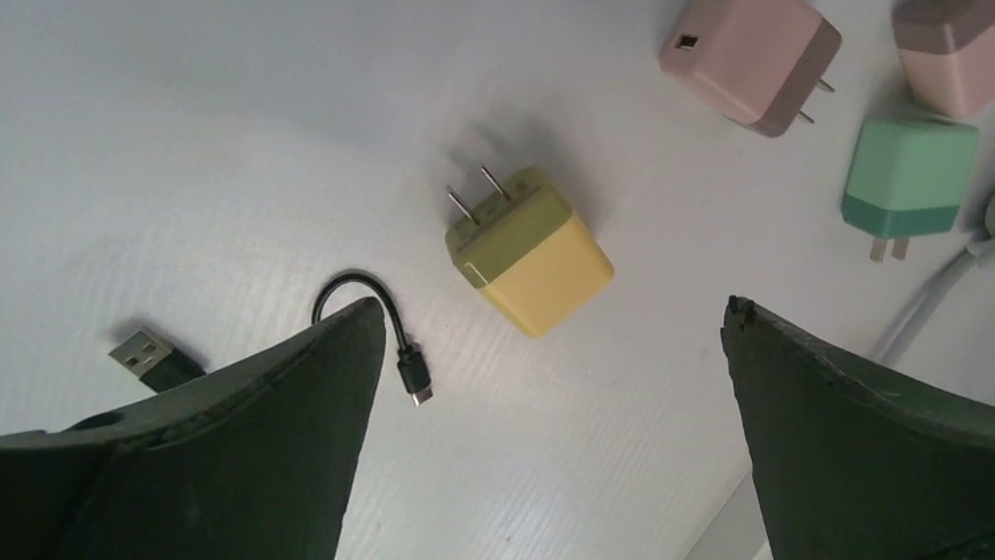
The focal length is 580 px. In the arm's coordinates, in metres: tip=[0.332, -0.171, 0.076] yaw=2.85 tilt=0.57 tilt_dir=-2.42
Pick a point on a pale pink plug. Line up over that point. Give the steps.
Pale pink plug: at (753, 42)
Going straight down, the gripper lands at: (515, 253)
Error right in the picture ~ 0.078 m
Error up in the picture ~ 0.062 m
Picture right, in the arm's axes = (cos(yaw), sin(yaw)) = (cos(2.85), sin(2.85)) = (-0.958, 0.287)
Picture up, in the arm's axes = (-sin(yaw), cos(yaw)) = (-0.287, -0.958)
Move = error right * picture right + error up * picture up = 0.078 * (-0.958, 0.287) + 0.062 * (-0.287, -0.958) = (-0.093, -0.037) m
Target = tip + move = (0.332, -0.171) + (-0.093, -0.037) = (0.239, -0.208) m
Distance to move = sqrt((-0.093)**2 + (-0.037)**2) = 0.100 m
Lined up already (within 0.02 m)? 0.100 >= 0.02, so no
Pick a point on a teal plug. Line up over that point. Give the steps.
Teal plug: at (915, 153)
Going straight down, the gripper lands at: (515, 253)
Error right in the picture ~ 0.159 m
Error up in the picture ~ 0.020 m
Picture right, in the arm's axes = (cos(yaw), sin(yaw)) = (cos(2.85), sin(2.85)) = (-0.958, 0.287)
Picture up, in the arm's axes = (-sin(yaw), cos(yaw)) = (-0.287, -0.958)
Move = error right * picture right + error up * picture up = 0.159 * (-0.958, 0.287) + 0.020 * (-0.287, -0.958) = (-0.158, 0.026) m
Target = tip + move = (0.332, -0.171) + (-0.158, 0.026) = (0.174, -0.145) m
Distance to move = sqrt((-0.158)**2 + 0.026**2) = 0.160 m
Lined up already (within 0.02 m)? 0.160 >= 0.02, so no
